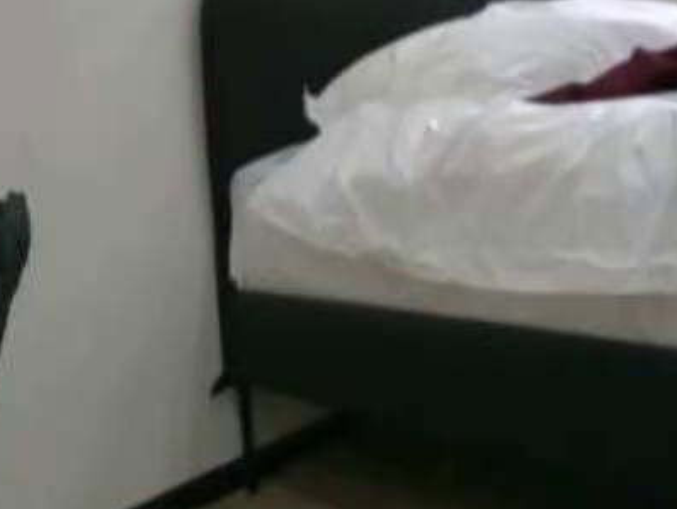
the depth at point column 662, row 388? Approximately 3.5 ft.
Taking depth into account, what's the distance between point column 550, row 375 and point column 461, row 188? Around 0.8 ft, point to point.
Say the depth of point column 461, row 188. Somewhere near 4.1 ft.
distance camera point column 152, row 329 5.3 ft from the camera.
